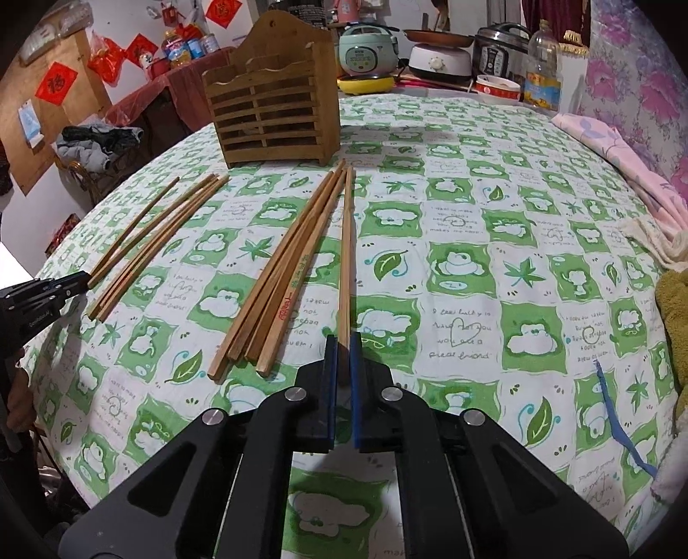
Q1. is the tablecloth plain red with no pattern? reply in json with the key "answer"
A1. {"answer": "no"}

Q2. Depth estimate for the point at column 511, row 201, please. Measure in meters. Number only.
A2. 0.197

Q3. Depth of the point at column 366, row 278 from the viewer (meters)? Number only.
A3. 0.158

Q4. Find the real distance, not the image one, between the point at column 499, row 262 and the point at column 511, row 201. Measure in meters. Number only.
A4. 0.087

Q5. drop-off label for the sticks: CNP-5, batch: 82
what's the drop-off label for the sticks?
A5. CNP-5

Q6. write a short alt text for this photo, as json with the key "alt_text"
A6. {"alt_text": "a black gripper over wooden sticks on a green and white patterned tablecloth, with a slatted wooden holder behind them"}

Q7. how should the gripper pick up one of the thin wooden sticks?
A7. pinch it gently across its width

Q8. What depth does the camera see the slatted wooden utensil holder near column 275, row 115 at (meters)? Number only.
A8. 0.244

